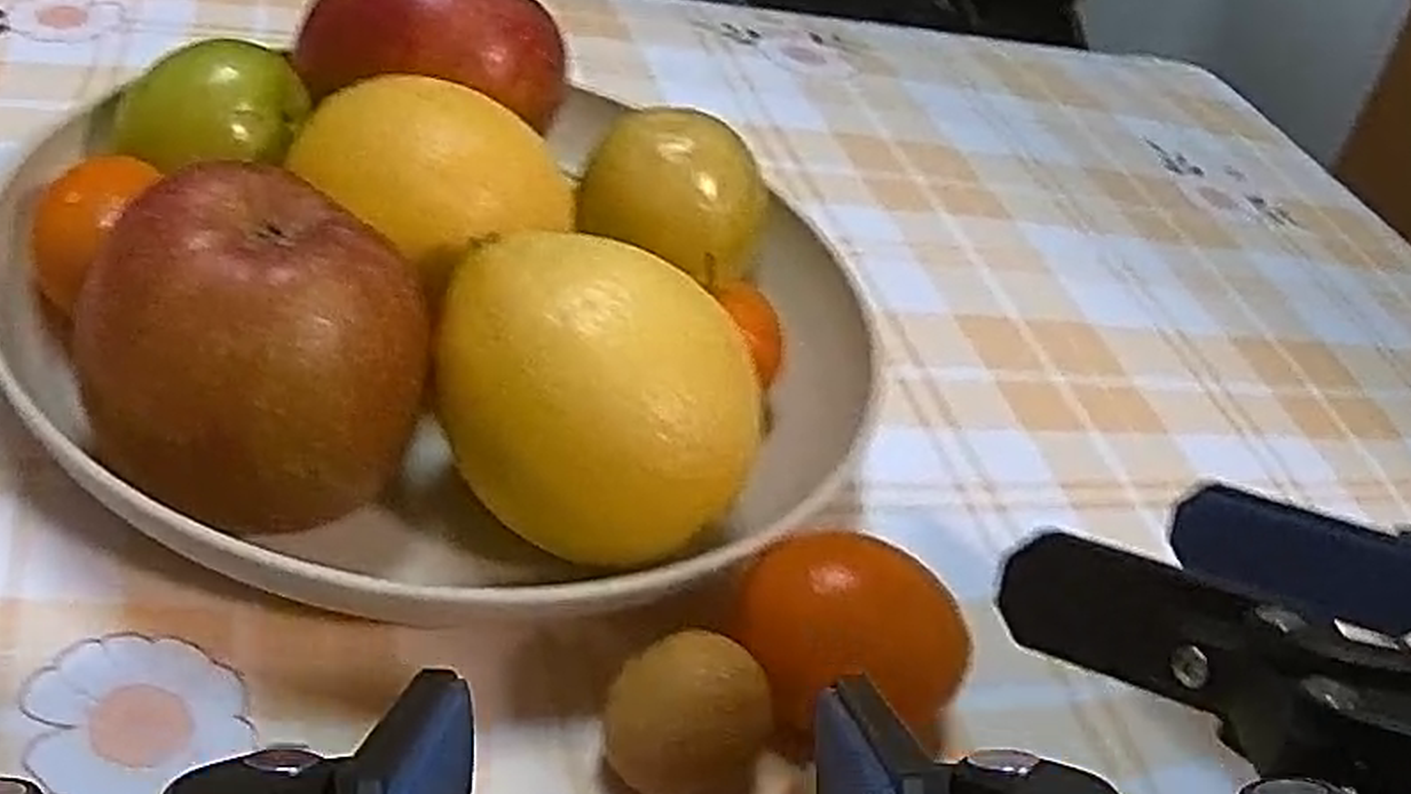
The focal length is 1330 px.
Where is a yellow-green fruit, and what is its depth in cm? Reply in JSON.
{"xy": [675, 192], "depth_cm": 30.1}
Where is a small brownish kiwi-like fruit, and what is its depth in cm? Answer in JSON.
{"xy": [687, 716], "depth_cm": 20.7}
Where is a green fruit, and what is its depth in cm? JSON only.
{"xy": [213, 103], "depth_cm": 27.7}
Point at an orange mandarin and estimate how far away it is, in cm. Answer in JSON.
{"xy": [852, 627], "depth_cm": 22.1}
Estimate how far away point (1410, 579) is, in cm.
21.1
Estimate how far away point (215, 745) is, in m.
0.204
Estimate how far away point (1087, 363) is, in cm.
35.9
